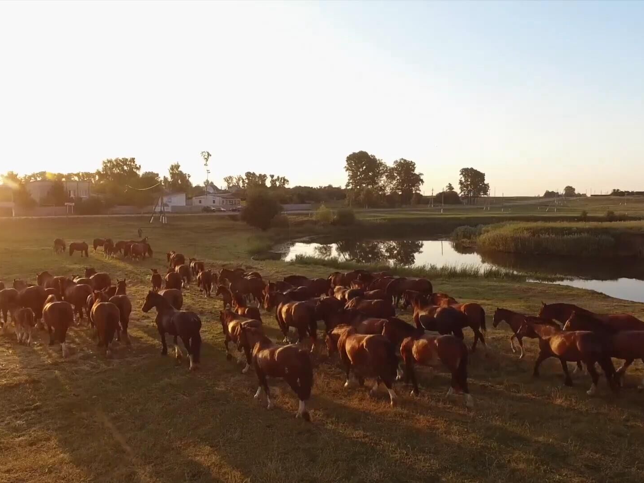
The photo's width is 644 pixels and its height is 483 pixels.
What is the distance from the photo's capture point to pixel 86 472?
655 centimetres

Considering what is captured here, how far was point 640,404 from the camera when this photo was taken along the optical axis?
797cm

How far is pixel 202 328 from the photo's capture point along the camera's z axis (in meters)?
13.7

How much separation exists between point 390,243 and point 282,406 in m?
46.8

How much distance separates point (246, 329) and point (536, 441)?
5.40 meters

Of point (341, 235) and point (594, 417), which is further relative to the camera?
point (341, 235)

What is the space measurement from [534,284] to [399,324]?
15.7 m

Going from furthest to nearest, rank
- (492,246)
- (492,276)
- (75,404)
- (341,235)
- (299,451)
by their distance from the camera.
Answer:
(341,235)
(492,246)
(492,276)
(75,404)
(299,451)

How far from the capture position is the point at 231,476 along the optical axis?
633 cm

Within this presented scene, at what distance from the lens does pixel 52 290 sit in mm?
14503

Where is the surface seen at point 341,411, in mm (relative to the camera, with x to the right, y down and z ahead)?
(320, 2757, 8032)

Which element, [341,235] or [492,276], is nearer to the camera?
[492,276]

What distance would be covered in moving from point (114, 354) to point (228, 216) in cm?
5081

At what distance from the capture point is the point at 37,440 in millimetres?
7471

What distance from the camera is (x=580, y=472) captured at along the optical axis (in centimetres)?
611

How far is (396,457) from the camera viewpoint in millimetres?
6587

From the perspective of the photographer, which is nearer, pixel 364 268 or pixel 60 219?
pixel 364 268

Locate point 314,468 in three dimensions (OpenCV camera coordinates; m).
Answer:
(-0.10, 2.92, 6.38)

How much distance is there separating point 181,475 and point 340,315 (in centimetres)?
538

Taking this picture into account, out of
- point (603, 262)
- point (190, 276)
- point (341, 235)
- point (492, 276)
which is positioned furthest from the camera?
point (341, 235)

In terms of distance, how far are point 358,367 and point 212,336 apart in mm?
5305

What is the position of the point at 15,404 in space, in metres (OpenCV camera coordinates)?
(-5.27, 2.81, 8.73)

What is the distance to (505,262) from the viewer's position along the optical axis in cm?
3671
